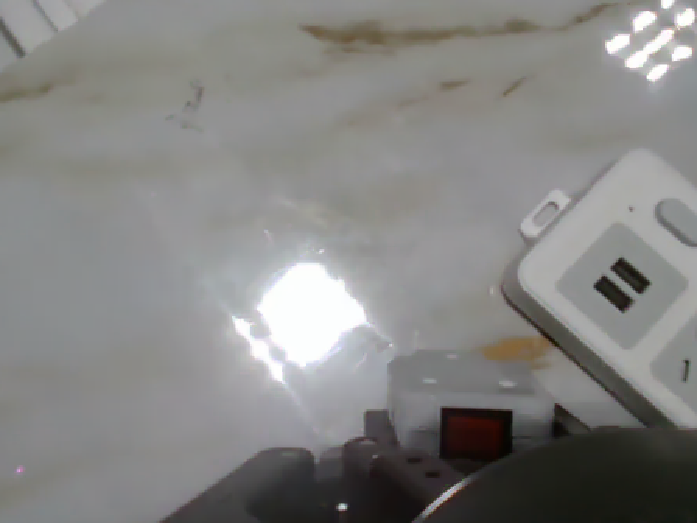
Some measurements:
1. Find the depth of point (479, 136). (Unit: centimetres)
28.8
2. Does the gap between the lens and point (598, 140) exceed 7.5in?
Yes
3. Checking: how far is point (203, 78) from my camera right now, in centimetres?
29.4
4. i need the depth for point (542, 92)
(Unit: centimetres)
29.0
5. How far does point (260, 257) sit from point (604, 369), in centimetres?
13.6
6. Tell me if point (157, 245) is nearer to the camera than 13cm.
No
